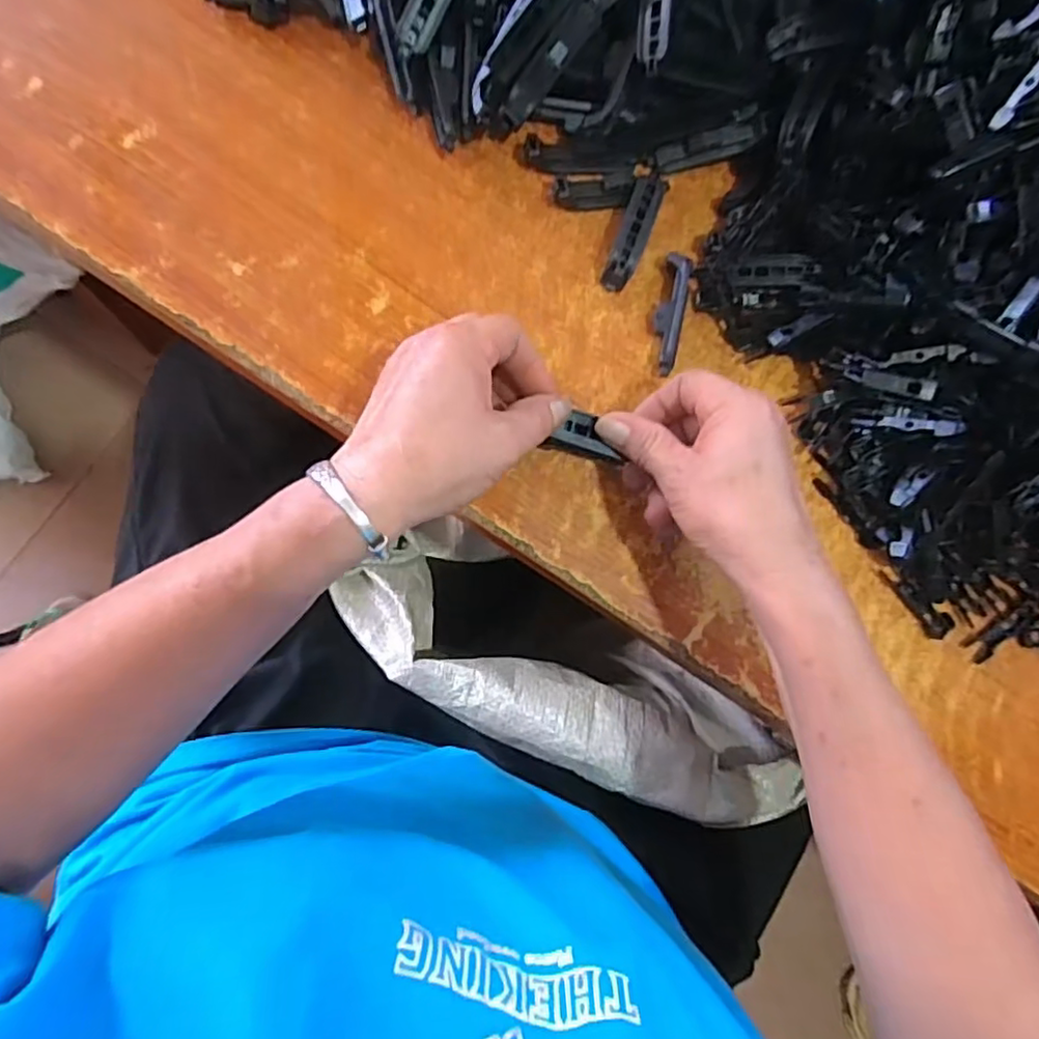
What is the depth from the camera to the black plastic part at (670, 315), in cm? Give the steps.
Edge pixels: (685, 256), (659, 375)
True size parallel to the image plane ≈ 7.3 cm
Size in the image = √((685 - 659)² + (375 - 256)²) = 122 px
Focal length ≈ 660 px
Distance from the camera = focal length × true size / size in the image = 660 × 7.3 / 122 = 39.5 cm
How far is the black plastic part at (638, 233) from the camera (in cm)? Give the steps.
Edge pixels: (655, 174), (610, 292)
True size parallel to the image plane ≈ 7.6 cm
Size in the image = √((655 - 610)² + (292 - 174)²) = 126 px
Distance from the camera = focal length × true size / size in the image = 660 × 7.6 / 126 = 39.8 cm
